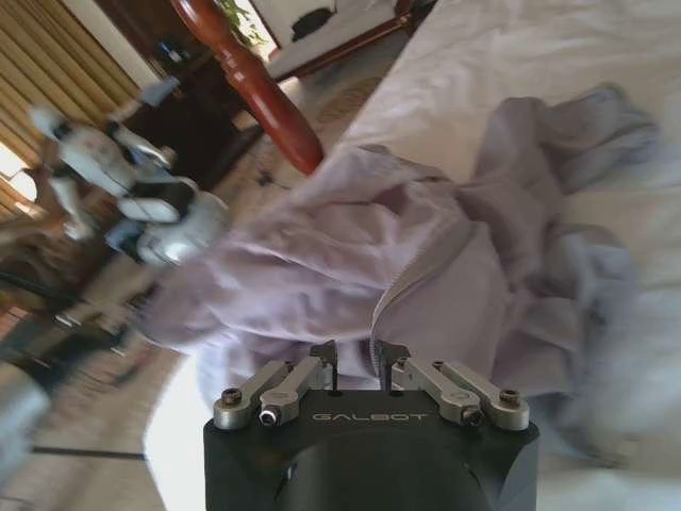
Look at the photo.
I'm wondering how far the surface at (516, 250) is from the surface at (676, 342). Use centimetres. Roughly is fine.
12
Range to the surface at (117, 374) in centimetres? Roughly is fine.
214
Is the surface at (52, 32) set back farther from the camera than the surface at (676, 342)? True or false?
true
The surface at (516, 250): more than 60 cm from the lens or not? True or false?
false
How far into the scene is the surface at (659, 220), counting from the camera in centimetres? Roughly is fine.
36
Please tell me the depth of the surface at (291, 87) as seen from the camera. Use centimetres. Roughly is fine.
448
Find the depth of the surface at (102, 101). Use centimetres. Roughly is fine.
472
